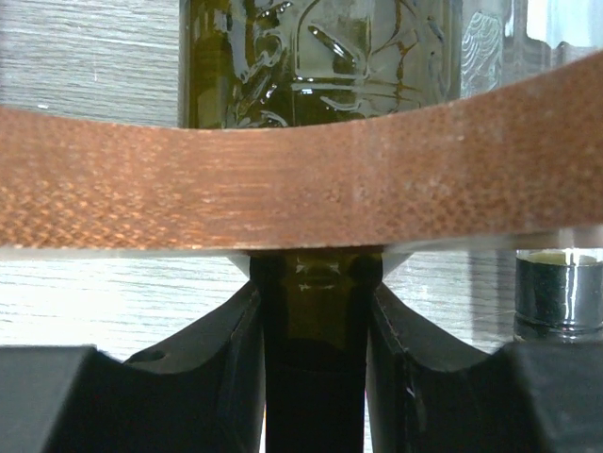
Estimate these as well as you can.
Input: What's the distance from my viewpoint to the point at <284, 77>? Use millimeters. No need to be exact.
Output: 100 mm
Input: Estimate depth: the point at <446, 318>. Use millimeters. No need to be exact.
Output: 176 mm
Input: does the camera sit more than 80 mm from the point at <568, 346>
Output: no
Input: What depth would a depth sensor at the camera report for the point at <161, 39>? Use millimeters. No need to be exact.
Output: 184 mm
